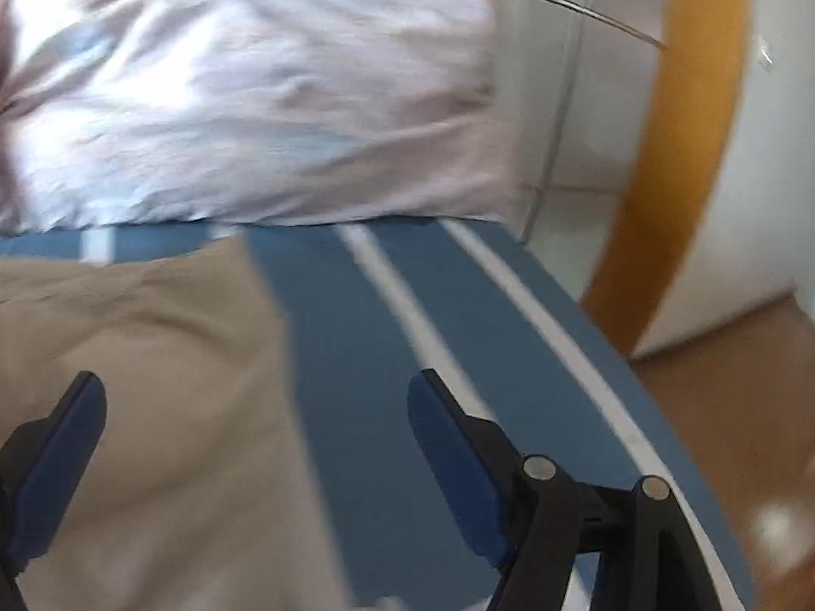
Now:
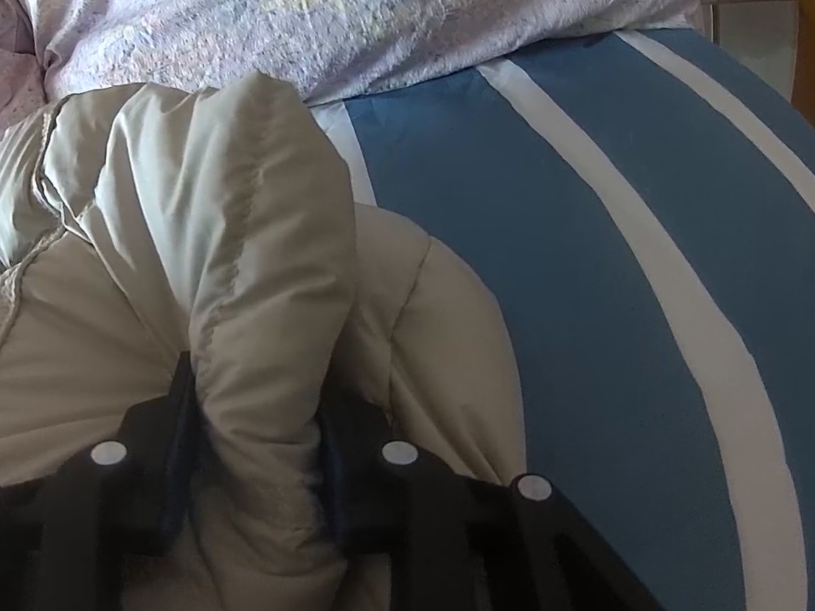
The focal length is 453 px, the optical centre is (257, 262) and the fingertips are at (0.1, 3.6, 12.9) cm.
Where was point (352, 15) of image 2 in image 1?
[270, 172]
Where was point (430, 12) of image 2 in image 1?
[321, 183]
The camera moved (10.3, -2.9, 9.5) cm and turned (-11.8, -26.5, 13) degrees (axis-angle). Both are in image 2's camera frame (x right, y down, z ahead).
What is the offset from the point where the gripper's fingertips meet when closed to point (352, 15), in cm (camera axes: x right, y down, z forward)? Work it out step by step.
Match in image 1: (270, 172)
Lens distortion: too large to triangulate
Depth ≈ 25.8 cm
Right of the camera ≈ 6.1 cm
Down from the camera ≈ -16.0 cm
From the fingertips = (right, down, depth) − fingertips = (6.1, -16.0, 25.8) − (0.1, 3.6, 12.9) = (6.0, -19.6, 12.9) cm
If I closed now, would that point be between the fingertips? no
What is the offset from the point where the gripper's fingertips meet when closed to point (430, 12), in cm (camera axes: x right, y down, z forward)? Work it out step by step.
Match in image 1: (321, 183)
Lens distortion: too large to triangulate
Depth ≈ 24.7 cm
Right of the camera ≈ 11.3 cm
Down from the camera ≈ -16.3 cm
From the fingertips = (right, down, depth) − fingertips = (11.3, -16.3, 24.7) − (0.1, 3.6, 12.9) = (11.2, -19.9, 11.8) cm
If I closed now, would that point be between the fingertips? no
